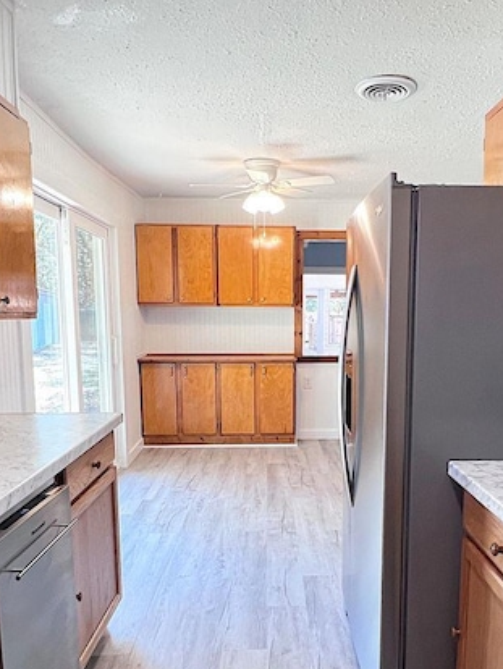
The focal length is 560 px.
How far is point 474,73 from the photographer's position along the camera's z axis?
2.96 metres

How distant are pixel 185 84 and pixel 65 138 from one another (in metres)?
1.16

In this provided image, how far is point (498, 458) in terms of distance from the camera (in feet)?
5.24

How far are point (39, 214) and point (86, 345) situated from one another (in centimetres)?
123

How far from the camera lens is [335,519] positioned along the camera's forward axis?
11.9 feet

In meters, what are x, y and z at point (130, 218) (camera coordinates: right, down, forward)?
(-1.13, -1.05, 5.64)

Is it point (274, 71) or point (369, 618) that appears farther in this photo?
point (274, 71)

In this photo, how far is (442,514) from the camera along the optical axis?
160 cm

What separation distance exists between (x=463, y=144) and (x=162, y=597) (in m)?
3.63

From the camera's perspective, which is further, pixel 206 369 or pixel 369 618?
pixel 206 369

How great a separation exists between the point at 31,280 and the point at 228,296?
346 cm

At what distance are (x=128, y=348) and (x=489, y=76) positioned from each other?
12.1 feet

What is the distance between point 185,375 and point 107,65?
10.6 ft

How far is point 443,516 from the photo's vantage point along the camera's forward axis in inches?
63.1

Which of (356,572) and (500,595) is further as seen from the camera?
(356,572)

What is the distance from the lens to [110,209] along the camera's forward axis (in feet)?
16.4

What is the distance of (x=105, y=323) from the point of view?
4.94 m

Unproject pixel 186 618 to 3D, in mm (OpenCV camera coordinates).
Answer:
(-290, 1313, 2460)

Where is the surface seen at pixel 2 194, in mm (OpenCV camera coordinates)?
(-896, -485, 2200)

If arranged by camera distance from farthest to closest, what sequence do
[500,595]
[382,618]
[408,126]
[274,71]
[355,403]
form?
[408,126]
[274,71]
[355,403]
[382,618]
[500,595]

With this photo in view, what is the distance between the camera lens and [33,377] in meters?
3.02

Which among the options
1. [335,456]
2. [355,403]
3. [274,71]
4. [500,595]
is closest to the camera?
[500,595]

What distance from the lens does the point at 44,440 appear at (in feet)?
6.31
